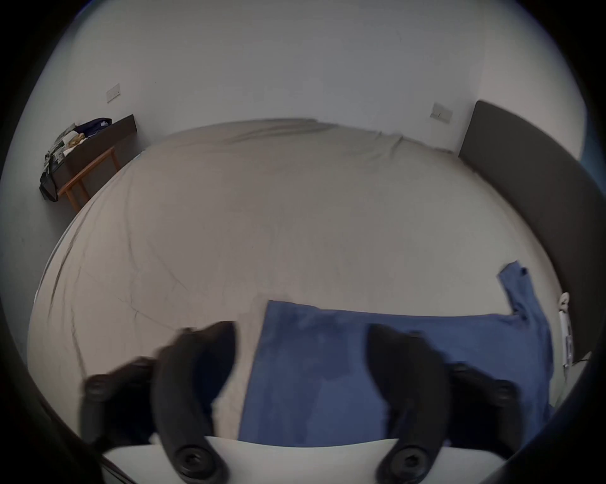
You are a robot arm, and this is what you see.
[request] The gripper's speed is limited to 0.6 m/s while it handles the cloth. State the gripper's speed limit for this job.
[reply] 0.6 m/s
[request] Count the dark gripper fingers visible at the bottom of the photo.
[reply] Two
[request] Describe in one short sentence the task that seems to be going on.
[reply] The gripper seems to be handling or folding a piece of blue cloth on a bed.
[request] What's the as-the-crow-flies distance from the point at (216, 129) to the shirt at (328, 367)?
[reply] 1.009 m
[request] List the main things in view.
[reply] Bed with beige sheet, blue cloth, dark headboard, wall plates, wooden-legged furniture with items on it, gripper fingers
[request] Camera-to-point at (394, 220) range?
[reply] 0.314 m
